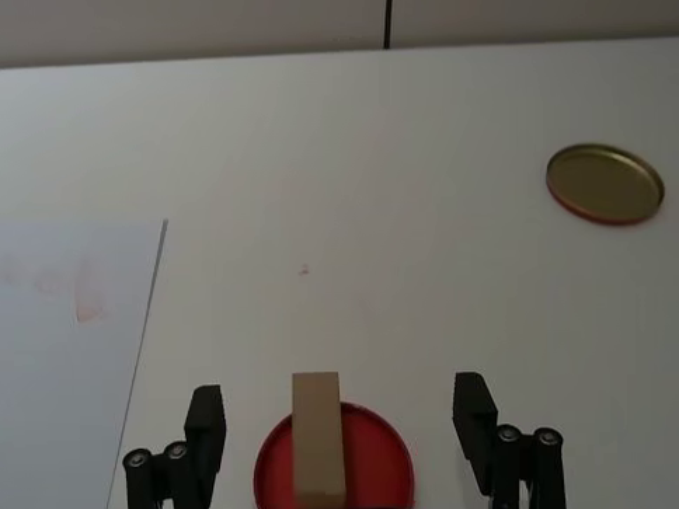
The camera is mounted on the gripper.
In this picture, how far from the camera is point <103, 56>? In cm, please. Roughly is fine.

45 centimeters

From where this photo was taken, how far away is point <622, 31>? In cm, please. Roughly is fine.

46 centimeters

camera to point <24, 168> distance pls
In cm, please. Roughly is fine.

35 centimeters

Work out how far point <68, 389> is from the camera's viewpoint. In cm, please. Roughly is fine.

26 centimeters

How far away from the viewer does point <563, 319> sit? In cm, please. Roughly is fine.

28 centimeters

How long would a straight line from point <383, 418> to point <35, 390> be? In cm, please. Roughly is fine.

17 centimeters

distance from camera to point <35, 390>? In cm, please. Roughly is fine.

26 centimeters

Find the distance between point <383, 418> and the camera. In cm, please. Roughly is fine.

24 centimeters

